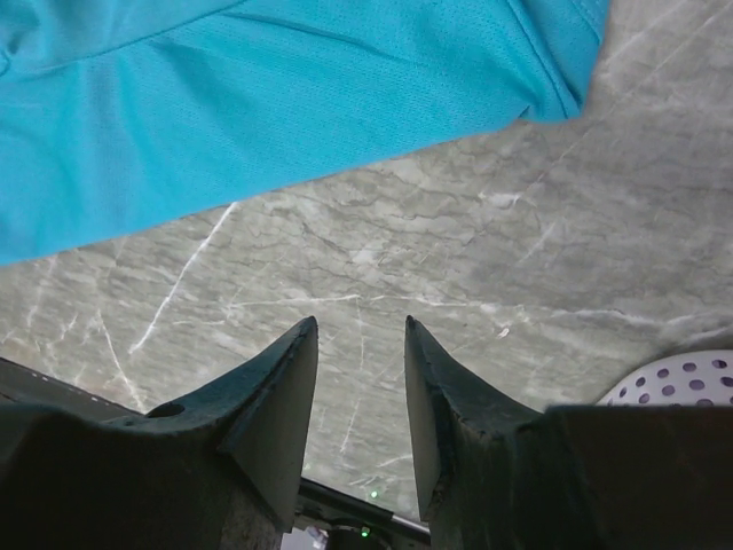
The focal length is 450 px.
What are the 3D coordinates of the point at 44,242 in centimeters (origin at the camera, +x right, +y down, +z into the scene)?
(-21.6, -2.0, 29.0)

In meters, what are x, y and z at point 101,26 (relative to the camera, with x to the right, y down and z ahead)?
(-0.115, -0.103, 0.187)

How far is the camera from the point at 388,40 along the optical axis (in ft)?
0.545

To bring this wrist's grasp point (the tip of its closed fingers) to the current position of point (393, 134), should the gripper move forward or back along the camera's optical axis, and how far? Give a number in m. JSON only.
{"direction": "forward", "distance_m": 0.040}

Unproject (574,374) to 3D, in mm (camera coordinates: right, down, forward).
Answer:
(113, 58, 255)

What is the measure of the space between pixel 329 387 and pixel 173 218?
0.157 metres

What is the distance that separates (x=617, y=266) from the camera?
0.204 m

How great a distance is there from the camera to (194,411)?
7.4cm

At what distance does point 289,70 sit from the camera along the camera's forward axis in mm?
182

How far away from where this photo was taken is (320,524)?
1.582 feet

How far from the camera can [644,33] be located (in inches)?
5.75

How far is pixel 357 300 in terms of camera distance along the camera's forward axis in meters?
0.260

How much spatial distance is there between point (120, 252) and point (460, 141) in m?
0.226

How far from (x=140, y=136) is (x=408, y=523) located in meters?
0.417

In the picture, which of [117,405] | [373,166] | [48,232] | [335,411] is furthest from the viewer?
[117,405]

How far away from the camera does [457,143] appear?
7.31 inches

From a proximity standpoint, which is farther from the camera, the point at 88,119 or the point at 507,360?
the point at 507,360

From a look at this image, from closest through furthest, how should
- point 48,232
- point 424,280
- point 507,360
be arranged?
point 424,280 < point 507,360 < point 48,232

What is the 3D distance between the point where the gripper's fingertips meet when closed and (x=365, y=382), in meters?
0.170

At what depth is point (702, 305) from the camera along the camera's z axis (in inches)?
8.09

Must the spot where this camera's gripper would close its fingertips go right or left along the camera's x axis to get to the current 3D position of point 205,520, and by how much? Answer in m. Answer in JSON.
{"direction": "left", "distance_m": 0.019}

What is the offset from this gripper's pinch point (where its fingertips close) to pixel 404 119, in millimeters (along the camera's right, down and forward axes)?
(17, -81, 34)

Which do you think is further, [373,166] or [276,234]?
[276,234]

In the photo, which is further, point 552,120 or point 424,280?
point 424,280

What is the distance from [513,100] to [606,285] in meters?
0.101

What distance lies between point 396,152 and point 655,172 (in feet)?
0.337
